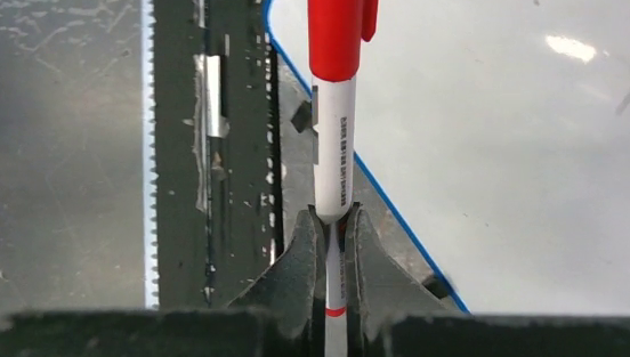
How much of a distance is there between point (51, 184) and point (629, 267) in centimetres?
48.1

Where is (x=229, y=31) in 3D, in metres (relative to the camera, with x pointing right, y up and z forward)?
(-0.071, 0.125, 0.420)

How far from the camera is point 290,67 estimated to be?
37.8 centimetres

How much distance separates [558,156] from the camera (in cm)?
21.2

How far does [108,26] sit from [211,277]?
252 mm

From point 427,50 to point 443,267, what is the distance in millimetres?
138

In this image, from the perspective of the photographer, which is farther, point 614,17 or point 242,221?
point 242,221

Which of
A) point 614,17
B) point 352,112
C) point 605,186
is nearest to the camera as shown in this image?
point 352,112

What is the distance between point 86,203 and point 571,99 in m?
0.424

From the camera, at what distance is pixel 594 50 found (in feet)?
0.607

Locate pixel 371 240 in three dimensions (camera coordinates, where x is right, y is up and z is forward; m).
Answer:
(0.013, -0.014, 0.113)

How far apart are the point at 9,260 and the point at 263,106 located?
12.29 inches

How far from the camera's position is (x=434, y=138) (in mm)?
274

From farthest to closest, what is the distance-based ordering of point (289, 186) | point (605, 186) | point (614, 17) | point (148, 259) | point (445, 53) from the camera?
1. point (148, 259)
2. point (289, 186)
3. point (445, 53)
4. point (605, 186)
5. point (614, 17)

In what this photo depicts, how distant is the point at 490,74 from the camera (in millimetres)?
229

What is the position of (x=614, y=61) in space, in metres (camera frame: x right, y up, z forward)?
(0.115, 0.045, 0.180)

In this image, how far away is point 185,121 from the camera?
0.432 metres

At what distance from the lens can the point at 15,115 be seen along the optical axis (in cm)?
50.8

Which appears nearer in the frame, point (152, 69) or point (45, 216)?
point (152, 69)

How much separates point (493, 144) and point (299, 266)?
17.3 cm

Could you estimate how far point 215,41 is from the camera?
42.5 centimetres

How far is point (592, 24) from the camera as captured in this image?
182mm
